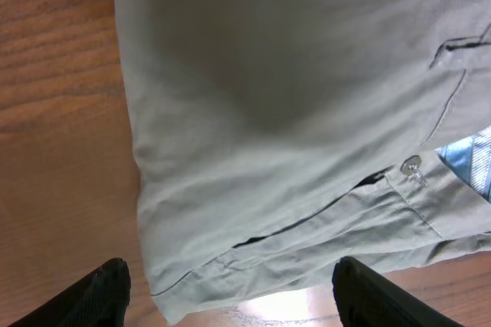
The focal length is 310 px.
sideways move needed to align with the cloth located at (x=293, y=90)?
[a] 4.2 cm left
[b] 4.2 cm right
[b] 4.2 cm right

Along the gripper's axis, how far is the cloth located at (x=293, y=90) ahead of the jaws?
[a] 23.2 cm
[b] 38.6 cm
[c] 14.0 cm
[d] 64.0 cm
[c] 14.0 cm

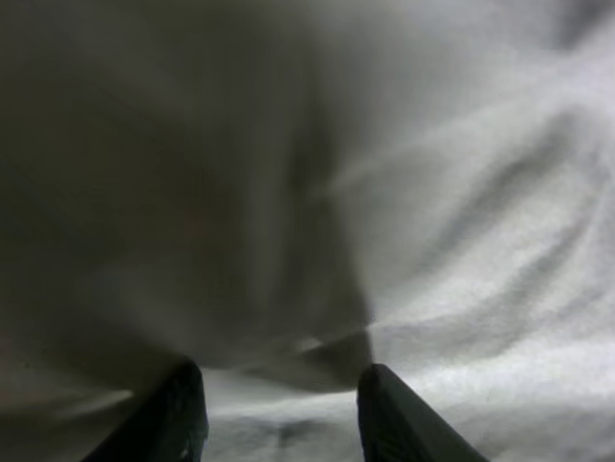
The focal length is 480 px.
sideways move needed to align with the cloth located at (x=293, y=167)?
0.3 cm right.

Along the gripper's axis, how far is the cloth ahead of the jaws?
1.9 cm.

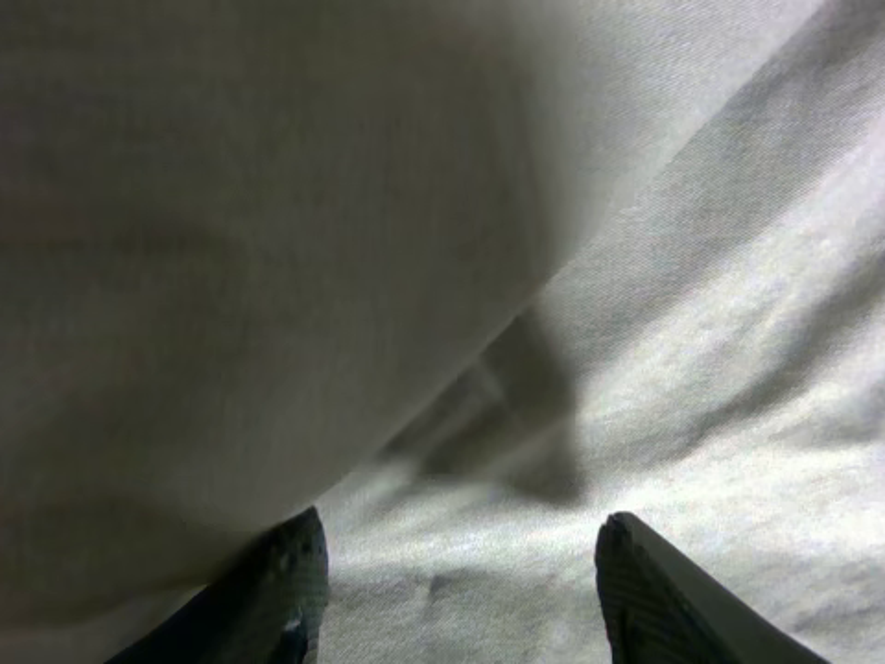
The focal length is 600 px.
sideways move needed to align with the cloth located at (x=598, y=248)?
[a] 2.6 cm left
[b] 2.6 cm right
[b] 2.6 cm right

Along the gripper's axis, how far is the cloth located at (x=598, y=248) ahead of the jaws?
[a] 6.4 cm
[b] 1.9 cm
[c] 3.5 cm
[c] 3.5 cm

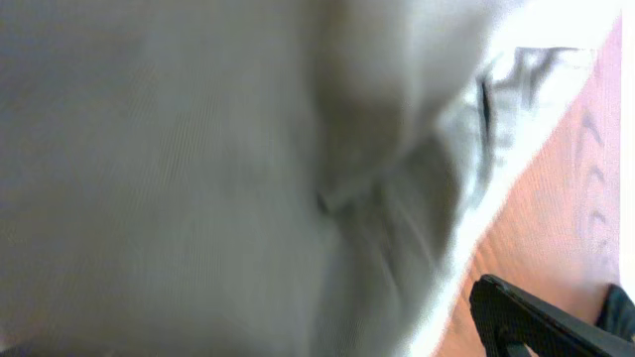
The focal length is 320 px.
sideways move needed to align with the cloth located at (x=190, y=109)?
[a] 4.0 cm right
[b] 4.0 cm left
[b] 4.0 cm left

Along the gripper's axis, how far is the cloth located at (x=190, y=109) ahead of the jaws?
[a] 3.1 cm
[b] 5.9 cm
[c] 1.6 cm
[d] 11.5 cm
[a] 3.1 cm

